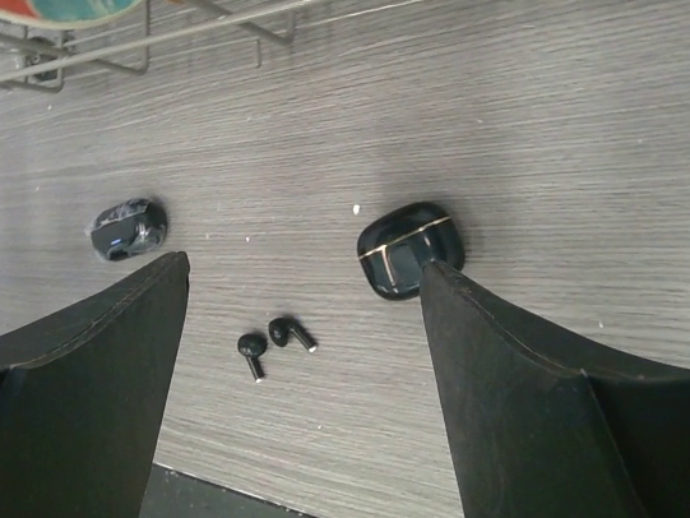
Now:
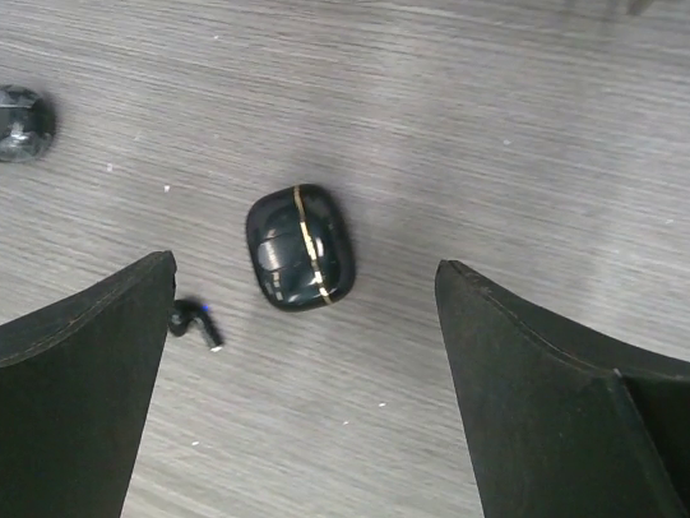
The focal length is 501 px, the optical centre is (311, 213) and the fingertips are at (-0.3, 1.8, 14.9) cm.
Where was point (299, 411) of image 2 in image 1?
[386, 383]
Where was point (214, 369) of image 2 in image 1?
[317, 365]
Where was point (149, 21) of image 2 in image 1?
[203, 122]
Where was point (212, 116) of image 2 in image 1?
[262, 176]
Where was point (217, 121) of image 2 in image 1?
[267, 179]
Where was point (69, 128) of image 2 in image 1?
[175, 216]
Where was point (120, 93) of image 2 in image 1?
[199, 181]
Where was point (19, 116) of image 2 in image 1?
[140, 219]
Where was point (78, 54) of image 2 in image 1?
[167, 162]
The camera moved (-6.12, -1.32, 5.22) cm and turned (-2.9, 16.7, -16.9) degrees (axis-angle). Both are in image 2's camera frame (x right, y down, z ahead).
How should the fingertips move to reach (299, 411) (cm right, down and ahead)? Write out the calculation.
In image 1: (386, 383)
Lens distortion: small
With the camera's turn undone = (386, 383) rotated by (2.9, -16.7, 16.9) degrees = (192, 350)
Disparity in x = 192 - 299 = -107 px
Pixels from centre = 192 - 311 = -119 px
Depth = (focal length × move right - pixels from centre × move ahead) / disparity = (501 × (-6.12) - (-119) × 5.22) / (-107) = (-3066.12 - (-621.18)) / (-107) = -2444.94 / (-107) = 22.8 cm
Right of the camera = (x - centre x) × depth / focal length = (299 - 311) × 22.8 / 501 = -0.5 cm
Down from the camera = (y - centre y) × depth / focal length = (411 - 213) × 22.8 / 501 = 9.0 cm
Offset = (right, down, depth) - fingertips = (-0.5, 9.0, 22.8) - (-0.3, 1.8, 14.9) = (-0.2, 7.2, 7.9) cm
Would the fingertips close on that exact spot? no
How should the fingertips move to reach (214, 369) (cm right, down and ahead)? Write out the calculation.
In image 1: (317, 365)
Lens distortion: small
With the camera's turn undone = (317, 365) rotated by (2.9, -16.7, 16.9) degrees = (127, 318)
Disparity in x = 127 - 214 = -87 px
Pixels from centre = 127 - 311 = -184 px
Depth = (focal length × move right - pixels from centre × move ahead) / disparity = (501 × (-6.12) - (-184) × 5.22) / (-87) = (-3066.12 - (-960.48)) / (-87) = -2105.64 / (-87) = 24.2 cm
Right of the camera = (x - centre x) × depth / focal length = (214 - 311) × 24.2 / 501 = -4.7 cm
Down from the camera = (y - centre y) × depth / focal length = (369 - 213) × 24.2 / 501 = 7.5 cm
Offset = (right, down, depth) - fingertips = (-4.7, 7.5, 24.2) - (-0.3, 1.8, 14.9) = (-4.4, 5.7, 9.3) cm
Would the fingertips close on that exact spot? no
